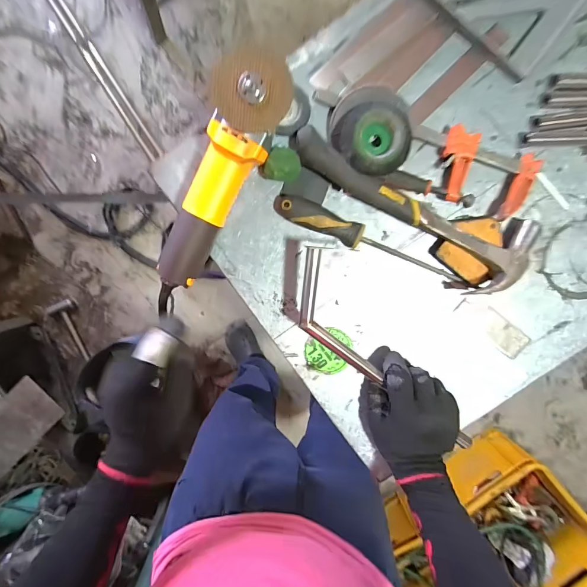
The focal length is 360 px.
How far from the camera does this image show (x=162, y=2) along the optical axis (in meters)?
1.189

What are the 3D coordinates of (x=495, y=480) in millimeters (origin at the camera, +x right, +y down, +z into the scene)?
(715, 671, 1307)

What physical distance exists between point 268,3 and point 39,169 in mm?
1037

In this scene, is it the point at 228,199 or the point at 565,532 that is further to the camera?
the point at 565,532

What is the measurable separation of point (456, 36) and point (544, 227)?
268mm

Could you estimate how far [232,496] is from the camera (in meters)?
0.520

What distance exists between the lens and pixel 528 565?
1.372 meters

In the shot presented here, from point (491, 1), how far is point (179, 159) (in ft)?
1.391

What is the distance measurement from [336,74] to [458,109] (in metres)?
0.164

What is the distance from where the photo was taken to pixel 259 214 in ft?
1.579

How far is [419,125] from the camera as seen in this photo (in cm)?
47.6

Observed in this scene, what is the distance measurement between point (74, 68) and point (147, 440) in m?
1.441

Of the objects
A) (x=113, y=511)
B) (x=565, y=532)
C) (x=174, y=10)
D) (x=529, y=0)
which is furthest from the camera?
(x=565, y=532)

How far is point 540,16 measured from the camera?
1.504 ft

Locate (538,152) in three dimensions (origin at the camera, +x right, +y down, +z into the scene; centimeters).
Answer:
(31.9, -18.4, 49.2)

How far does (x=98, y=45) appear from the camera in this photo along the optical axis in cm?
126.1

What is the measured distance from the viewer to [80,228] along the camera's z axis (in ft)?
4.286

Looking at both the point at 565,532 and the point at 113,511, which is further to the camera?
the point at 565,532

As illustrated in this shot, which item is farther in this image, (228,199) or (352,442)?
(352,442)

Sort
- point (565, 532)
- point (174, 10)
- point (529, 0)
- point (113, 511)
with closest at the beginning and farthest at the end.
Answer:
point (113, 511), point (529, 0), point (174, 10), point (565, 532)

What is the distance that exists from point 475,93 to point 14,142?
5.019 feet

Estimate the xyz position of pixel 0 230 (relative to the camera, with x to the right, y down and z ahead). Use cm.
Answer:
(-105.9, -22.7, 123.9)

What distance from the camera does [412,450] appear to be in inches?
18.72
